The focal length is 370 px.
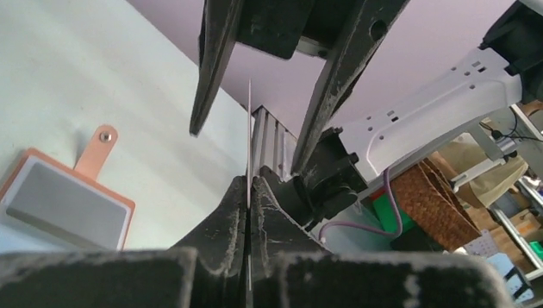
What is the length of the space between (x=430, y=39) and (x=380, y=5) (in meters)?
0.594

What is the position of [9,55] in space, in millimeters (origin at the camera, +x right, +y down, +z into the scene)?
(-257, -96, 343)

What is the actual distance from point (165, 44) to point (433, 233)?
2.095ft

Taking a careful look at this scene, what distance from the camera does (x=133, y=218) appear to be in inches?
13.50

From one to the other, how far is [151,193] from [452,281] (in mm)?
376

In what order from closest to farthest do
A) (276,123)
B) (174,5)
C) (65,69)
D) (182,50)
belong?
(65,69)
(174,5)
(182,50)
(276,123)

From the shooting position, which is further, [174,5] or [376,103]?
[376,103]

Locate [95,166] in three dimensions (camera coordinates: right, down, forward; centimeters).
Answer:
(-16.4, 1.2, 33.6)

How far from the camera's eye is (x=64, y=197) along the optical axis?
0.940 feet

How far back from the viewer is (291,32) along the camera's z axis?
22.0cm

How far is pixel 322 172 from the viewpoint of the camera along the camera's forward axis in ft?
1.491

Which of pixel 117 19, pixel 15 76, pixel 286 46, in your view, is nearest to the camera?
pixel 286 46

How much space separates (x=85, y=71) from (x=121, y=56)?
0.085 m

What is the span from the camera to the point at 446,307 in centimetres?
3.2

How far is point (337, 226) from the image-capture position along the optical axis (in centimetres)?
67.8

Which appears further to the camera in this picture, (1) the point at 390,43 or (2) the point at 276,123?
(2) the point at 276,123

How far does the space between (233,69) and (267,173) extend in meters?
0.272

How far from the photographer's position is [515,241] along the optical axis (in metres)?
3.448

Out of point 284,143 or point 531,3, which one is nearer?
point 531,3

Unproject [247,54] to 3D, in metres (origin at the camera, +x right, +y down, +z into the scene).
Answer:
(-0.048, -0.199, 0.732)

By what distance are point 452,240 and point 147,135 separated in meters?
0.662

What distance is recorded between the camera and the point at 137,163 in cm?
39.3

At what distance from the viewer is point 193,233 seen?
0.090 m
